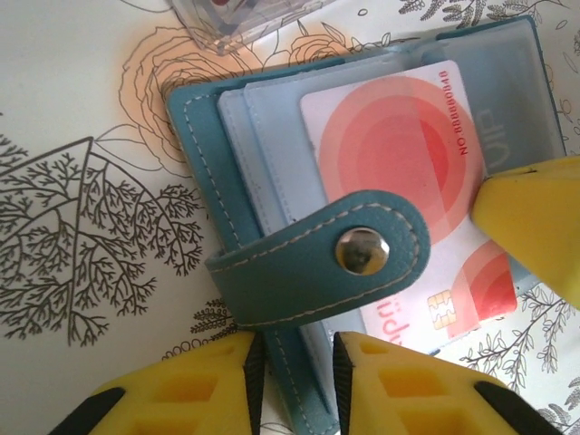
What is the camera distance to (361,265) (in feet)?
0.21

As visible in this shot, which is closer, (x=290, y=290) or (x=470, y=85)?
(x=290, y=290)

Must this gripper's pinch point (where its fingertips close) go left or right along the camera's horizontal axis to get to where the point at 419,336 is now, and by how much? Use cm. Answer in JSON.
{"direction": "right", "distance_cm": 3.7}

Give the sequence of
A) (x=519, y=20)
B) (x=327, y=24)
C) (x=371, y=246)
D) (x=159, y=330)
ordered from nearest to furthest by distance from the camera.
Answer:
1. (x=371, y=246)
2. (x=159, y=330)
3. (x=327, y=24)
4. (x=519, y=20)

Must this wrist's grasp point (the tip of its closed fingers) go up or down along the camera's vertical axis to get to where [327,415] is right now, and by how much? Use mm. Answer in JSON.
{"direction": "down", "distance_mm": 21}

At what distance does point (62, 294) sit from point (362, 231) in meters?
0.07

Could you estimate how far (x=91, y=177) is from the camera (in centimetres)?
8.3

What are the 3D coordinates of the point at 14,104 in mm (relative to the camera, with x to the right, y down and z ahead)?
(-62, -25, 77)

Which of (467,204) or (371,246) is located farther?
(467,204)

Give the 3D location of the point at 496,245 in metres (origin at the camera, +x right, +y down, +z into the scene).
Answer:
(0.070, 0.009, 0.121)

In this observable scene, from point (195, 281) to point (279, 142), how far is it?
0.04 metres

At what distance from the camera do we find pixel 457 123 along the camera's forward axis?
4.45 inches

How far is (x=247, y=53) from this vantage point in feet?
0.33

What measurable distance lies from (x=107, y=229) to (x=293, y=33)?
0.256 feet

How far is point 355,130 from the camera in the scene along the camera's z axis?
10.3 centimetres

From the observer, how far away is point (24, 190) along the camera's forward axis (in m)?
0.08

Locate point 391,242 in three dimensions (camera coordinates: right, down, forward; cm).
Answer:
(1.8, 0.4, 6.4)

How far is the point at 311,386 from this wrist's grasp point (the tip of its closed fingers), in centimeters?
1.3

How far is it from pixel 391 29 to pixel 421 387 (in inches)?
4.52

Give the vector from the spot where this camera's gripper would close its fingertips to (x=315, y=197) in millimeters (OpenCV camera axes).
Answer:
(4, -40, 4)

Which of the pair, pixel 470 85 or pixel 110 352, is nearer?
pixel 110 352

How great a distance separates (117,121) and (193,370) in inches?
2.39

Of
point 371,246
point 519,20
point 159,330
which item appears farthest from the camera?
point 519,20

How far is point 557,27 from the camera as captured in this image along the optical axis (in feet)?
0.55

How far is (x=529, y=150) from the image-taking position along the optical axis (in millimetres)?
134

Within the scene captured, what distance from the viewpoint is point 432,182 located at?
112mm
